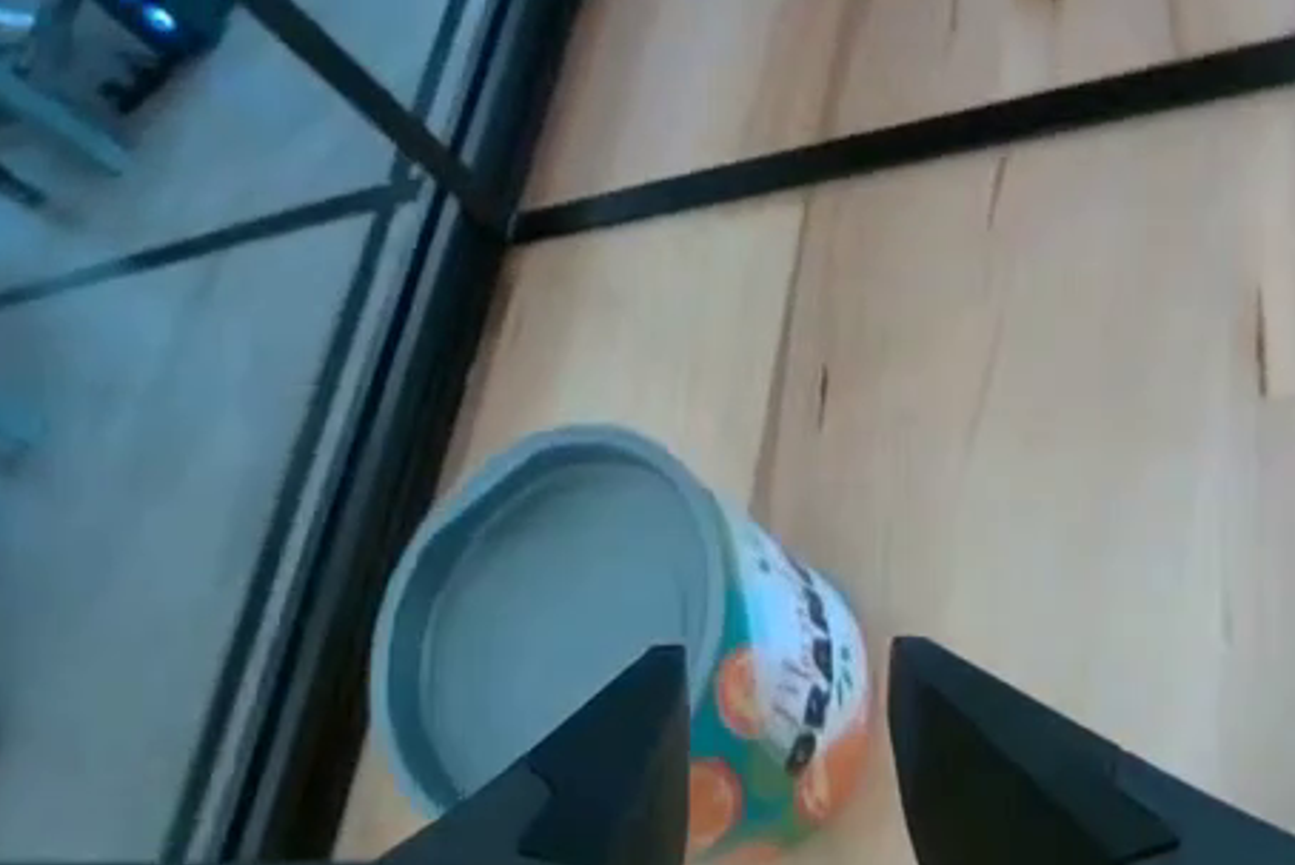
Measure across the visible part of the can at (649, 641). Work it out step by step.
Real size ≈ 8.4 cm
Edges: (386, 598), (867, 678)
Apparent size = sqrt((867 - 386)^2 + (678 - 598)^2) = 488 px
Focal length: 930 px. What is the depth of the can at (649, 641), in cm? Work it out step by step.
Depth = focal length * real size / apparent size = 930 * 8.4 / 488 = 16.0 cm
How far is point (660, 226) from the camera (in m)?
0.240
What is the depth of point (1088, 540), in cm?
15.9
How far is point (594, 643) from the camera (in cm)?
14.4
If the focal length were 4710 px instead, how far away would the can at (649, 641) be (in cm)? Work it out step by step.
Depth = focal length * real size / apparent size = 4710 * 8.4 / 488 = 81.1 cm
